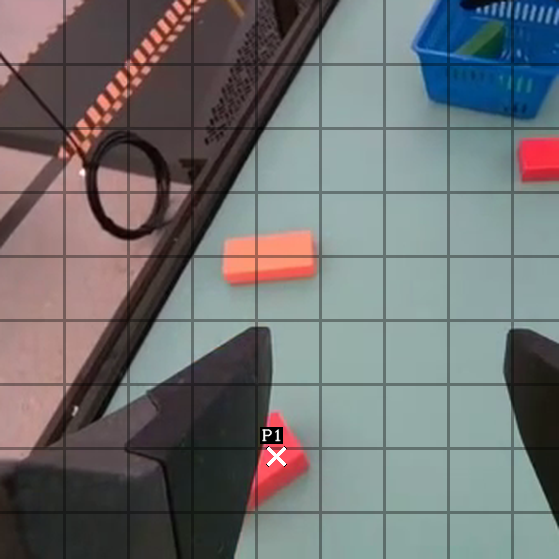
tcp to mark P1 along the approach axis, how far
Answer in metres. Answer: 0.127 m.
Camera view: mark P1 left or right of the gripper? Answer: Left.
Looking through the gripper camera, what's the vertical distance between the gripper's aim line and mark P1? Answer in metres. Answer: 0.130 m down.
